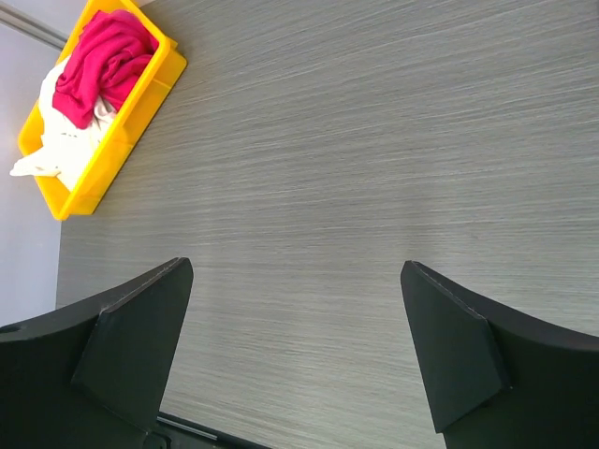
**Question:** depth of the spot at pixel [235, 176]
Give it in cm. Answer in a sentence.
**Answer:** Along the camera's viewing axis, the spot at pixel [235, 176] is 52.9 centimeters out.

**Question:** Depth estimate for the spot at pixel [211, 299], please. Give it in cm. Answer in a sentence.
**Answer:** From where the picture was taken, the spot at pixel [211, 299] is about 53.2 centimeters away.

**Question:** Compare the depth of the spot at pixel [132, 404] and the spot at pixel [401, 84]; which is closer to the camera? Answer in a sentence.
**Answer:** For the spot at pixel [132, 404] versus the spot at pixel [401, 84], closer to the camera is the spot at pixel [132, 404].

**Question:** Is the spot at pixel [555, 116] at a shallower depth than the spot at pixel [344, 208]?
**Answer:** Yes

